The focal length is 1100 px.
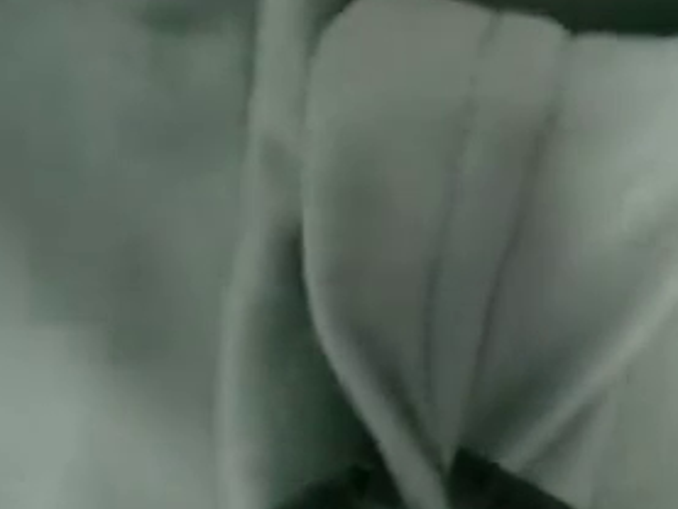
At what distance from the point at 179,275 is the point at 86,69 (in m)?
0.02

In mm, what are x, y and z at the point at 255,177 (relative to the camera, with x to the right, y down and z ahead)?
(-8, -8, 117)

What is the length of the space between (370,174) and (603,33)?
2.7cm

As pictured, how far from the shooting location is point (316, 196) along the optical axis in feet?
0.37

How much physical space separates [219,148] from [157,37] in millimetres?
12

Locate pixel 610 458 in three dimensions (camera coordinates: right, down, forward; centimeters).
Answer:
(3.1, 2.4, 12.5)

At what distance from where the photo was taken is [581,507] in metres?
0.13

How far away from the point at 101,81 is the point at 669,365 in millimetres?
67

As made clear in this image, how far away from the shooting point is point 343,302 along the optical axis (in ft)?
0.38

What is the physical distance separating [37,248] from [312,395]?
33 millimetres

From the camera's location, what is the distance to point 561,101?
10.8 centimetres

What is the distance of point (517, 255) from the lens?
0.12m

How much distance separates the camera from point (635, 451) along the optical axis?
12.4 cm

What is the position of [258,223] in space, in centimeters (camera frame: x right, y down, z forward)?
(-0.8, -0.3, 11.8)

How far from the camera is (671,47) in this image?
0.336ft

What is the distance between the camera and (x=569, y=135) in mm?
108

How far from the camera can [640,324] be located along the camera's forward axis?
116 mm
